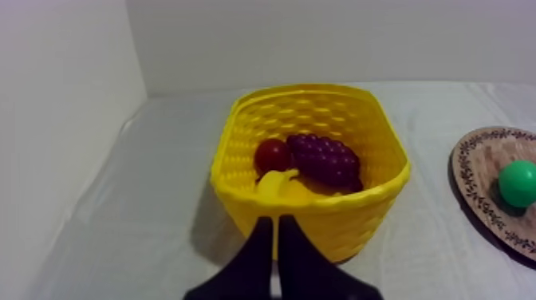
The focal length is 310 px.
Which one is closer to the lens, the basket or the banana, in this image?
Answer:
The basket is closer to the camera.
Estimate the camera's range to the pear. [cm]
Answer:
29.1 cm, roughly.
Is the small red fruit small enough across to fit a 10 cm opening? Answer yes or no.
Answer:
yes
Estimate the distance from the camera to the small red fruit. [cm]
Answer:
About 41.2 cm.
